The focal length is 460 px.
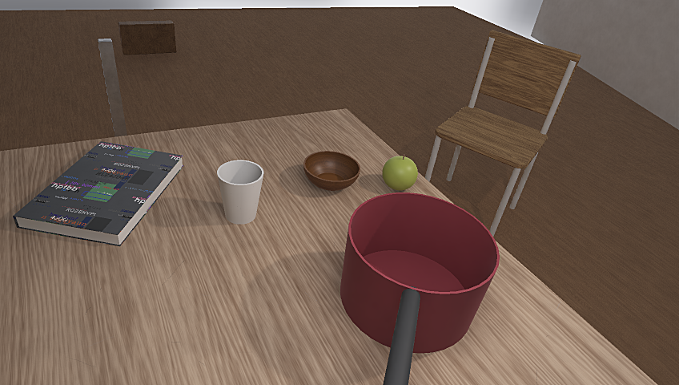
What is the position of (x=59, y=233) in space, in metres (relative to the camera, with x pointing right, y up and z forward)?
(-0.420, -0.062, 0.693)

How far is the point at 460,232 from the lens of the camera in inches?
27.00

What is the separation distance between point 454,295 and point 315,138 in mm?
583

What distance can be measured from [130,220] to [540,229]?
2167 millimetres

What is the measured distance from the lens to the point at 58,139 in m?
2.53

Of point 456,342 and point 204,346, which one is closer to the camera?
point 204,346

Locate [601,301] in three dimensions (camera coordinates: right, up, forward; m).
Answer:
(1.139, -0.475, 2.007)

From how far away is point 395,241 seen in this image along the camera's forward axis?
740 millimetres

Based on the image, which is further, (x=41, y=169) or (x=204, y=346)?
(x=41, y=169)

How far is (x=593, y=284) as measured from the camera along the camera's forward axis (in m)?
2.09

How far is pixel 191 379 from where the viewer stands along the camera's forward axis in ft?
1.74

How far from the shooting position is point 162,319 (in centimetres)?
59.3

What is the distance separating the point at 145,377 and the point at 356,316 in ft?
0.86

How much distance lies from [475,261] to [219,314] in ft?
1.20

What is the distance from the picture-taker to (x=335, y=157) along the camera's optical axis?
0.92 metres

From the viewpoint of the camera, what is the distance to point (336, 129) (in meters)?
1.08

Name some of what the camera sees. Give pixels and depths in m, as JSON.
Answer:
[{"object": "pot", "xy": [421, 260], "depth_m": 0.739}, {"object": "book", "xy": [102, 194], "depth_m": 0.746}, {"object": "cup", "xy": [238, 194], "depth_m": 0.717}, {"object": "bowl", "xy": [331, 170], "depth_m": 0.918}]
